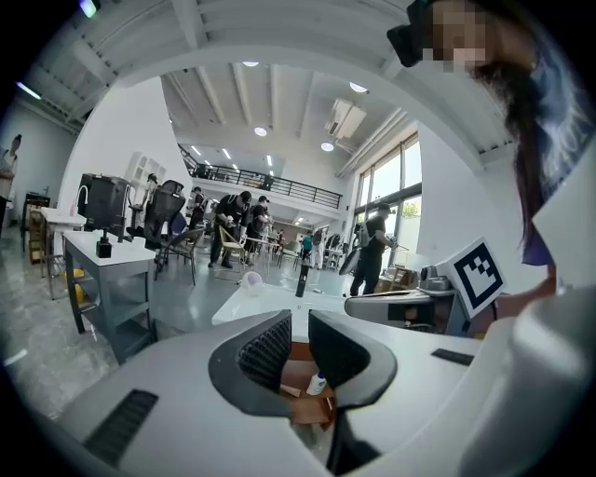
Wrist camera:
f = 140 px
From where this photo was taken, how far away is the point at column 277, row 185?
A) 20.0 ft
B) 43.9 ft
A)
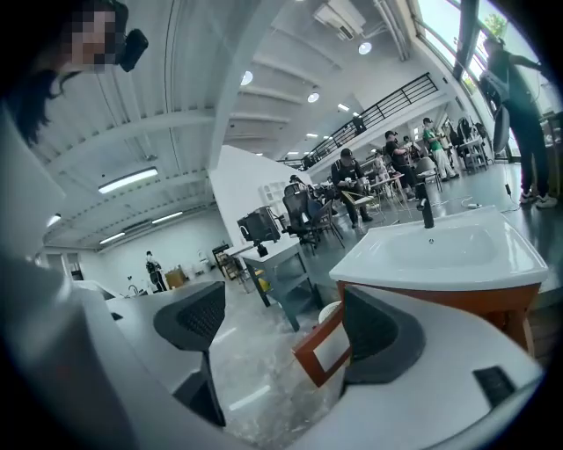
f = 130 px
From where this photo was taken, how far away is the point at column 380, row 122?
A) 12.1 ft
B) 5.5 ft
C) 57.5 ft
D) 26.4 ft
A)
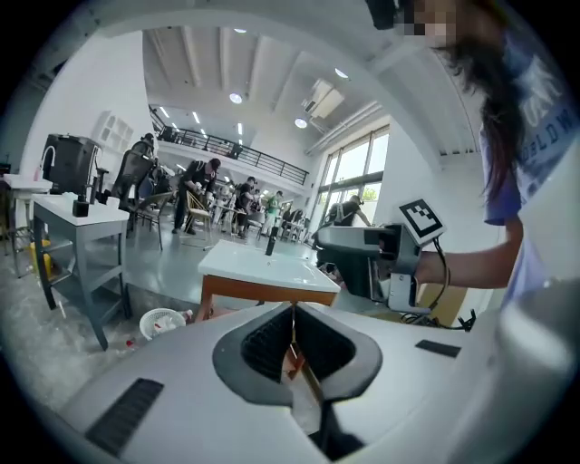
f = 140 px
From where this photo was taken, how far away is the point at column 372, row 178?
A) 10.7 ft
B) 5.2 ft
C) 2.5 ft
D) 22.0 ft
A)
